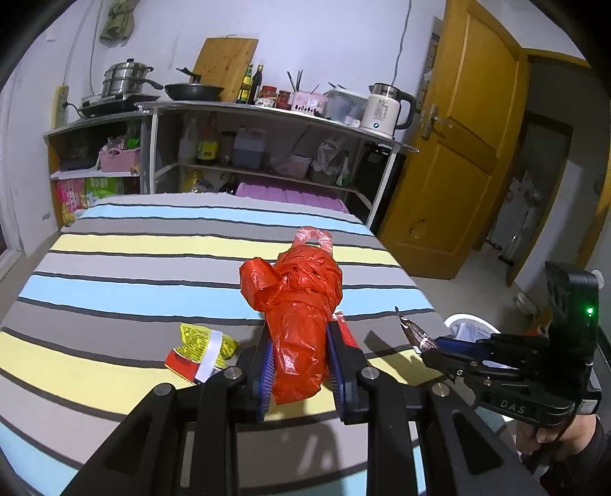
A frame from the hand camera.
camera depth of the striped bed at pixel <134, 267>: 23.0 cm.
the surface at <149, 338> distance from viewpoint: 17.0 cm.
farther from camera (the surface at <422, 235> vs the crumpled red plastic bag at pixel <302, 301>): The surface at <422, 235>.
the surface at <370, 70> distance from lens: 94.4 cm.
